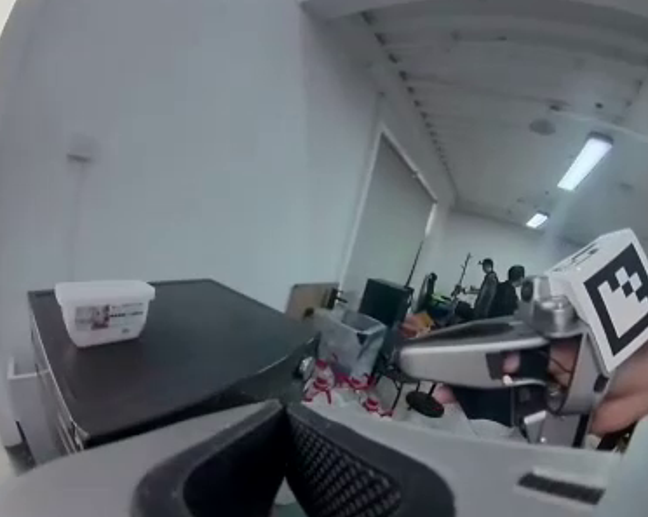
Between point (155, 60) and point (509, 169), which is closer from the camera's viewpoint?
point (155, 60)

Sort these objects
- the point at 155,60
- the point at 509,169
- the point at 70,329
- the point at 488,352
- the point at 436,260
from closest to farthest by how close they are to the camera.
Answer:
1. the point at 488,352
2. the point at 70,329
3. the point at 155,60
4. the point at 509,169
5. the point at 436,260

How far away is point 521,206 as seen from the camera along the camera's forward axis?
446.4 cm

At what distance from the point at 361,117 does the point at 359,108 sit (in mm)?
75

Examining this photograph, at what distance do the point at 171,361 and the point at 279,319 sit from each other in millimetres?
367

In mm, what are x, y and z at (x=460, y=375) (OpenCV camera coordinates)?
(100, 82, 172)

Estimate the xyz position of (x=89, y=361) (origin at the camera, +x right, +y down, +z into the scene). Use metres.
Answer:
(-0.368, 0.163, 0.299)

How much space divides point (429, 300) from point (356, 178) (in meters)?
4.037

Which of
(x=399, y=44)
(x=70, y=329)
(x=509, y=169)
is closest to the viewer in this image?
(x=70, y=329)

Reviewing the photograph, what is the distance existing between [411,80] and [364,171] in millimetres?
1021

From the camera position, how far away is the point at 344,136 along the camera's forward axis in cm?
190.6

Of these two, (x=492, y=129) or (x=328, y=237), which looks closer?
(x=328, y=237)

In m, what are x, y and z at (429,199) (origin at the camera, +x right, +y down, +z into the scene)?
(2.086, -1.168, 5.071)

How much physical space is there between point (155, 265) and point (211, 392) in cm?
87.3

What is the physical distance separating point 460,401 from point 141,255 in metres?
1.148

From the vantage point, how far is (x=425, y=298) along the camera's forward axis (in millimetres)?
5409

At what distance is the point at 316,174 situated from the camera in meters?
1.757

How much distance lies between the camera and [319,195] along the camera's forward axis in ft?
6.080

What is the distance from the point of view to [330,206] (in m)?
1.995

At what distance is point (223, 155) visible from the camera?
3.746ft

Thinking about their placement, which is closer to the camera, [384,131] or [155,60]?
[155,60]

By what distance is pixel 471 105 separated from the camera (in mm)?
2260

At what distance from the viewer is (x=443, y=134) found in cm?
311.8
